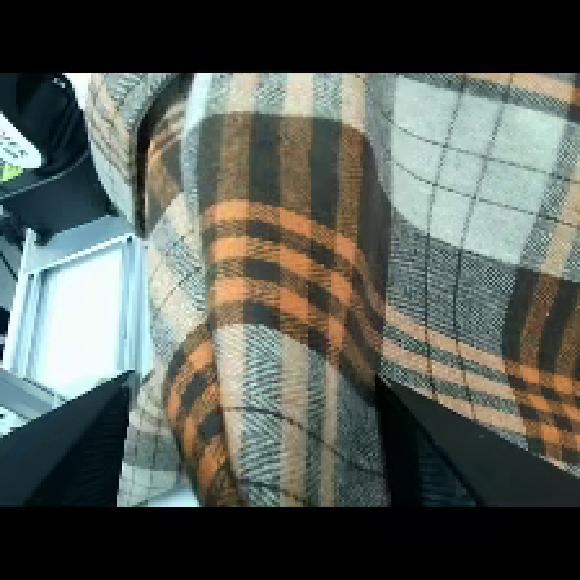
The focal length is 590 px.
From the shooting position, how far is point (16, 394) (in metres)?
0.478

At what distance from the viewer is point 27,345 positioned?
0.639m

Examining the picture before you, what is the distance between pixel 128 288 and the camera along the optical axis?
2.066 feet

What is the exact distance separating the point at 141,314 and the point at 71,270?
0.471 ft

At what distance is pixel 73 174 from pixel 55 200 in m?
0.048

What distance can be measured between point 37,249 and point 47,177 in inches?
4.62

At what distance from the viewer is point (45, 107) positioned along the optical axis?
1.947 ft

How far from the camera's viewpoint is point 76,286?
67.2 cm

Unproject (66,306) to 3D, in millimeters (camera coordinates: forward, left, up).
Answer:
(661, 207, 17)

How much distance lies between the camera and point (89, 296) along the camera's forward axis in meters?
0.652

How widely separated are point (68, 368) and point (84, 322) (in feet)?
0.183

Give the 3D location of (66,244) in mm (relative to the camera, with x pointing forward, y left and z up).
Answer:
(708, 222, 93)

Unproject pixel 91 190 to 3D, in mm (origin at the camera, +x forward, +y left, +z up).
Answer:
(663, 179, 148)

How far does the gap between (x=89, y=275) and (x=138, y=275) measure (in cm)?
7.3

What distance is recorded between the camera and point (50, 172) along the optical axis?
64.3cm

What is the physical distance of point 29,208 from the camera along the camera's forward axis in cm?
68.0

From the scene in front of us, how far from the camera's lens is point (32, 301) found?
683 millimetres

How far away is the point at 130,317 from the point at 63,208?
0.176m
